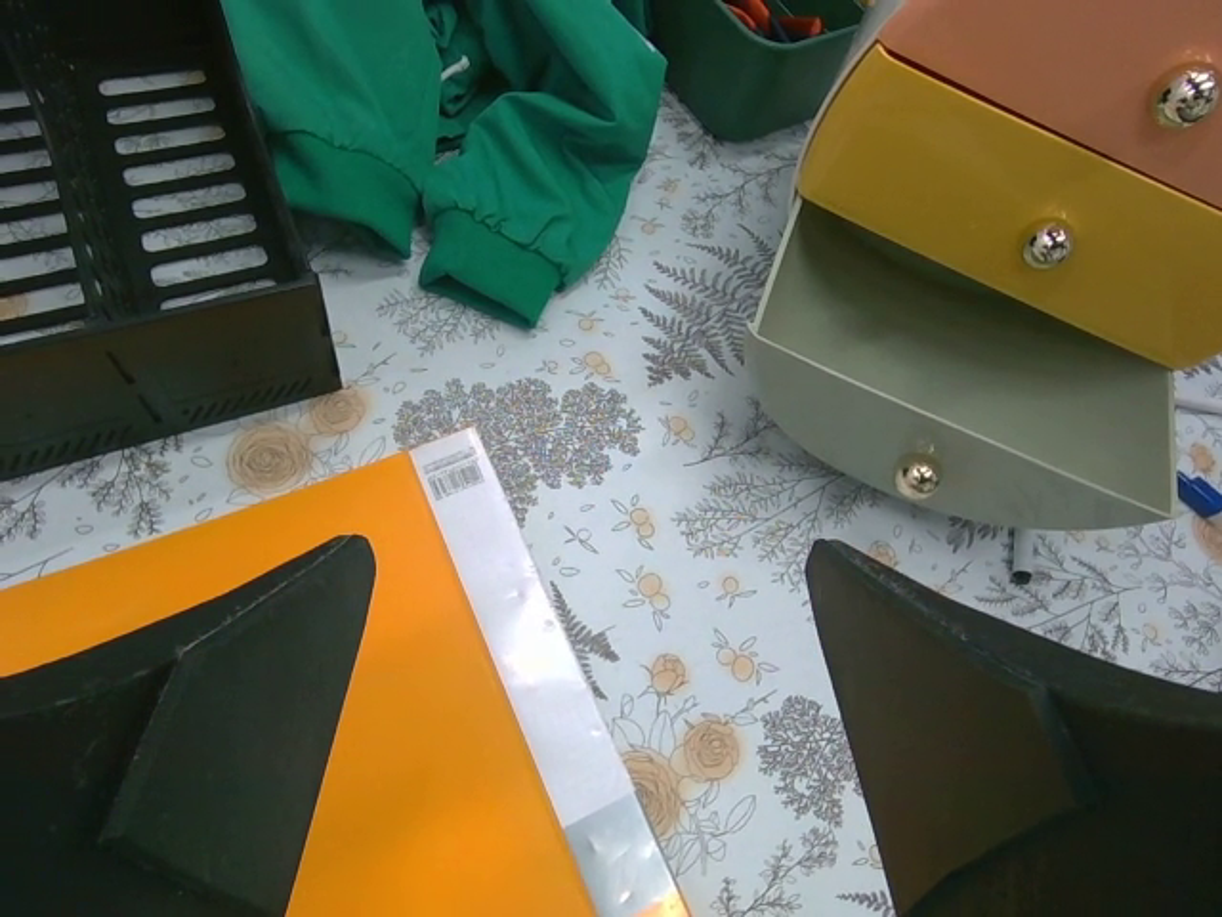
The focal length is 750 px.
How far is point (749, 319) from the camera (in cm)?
45.9
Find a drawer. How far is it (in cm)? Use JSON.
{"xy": [923, 163], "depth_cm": 33.7}
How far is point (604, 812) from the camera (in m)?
0.315
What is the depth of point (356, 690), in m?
0.319
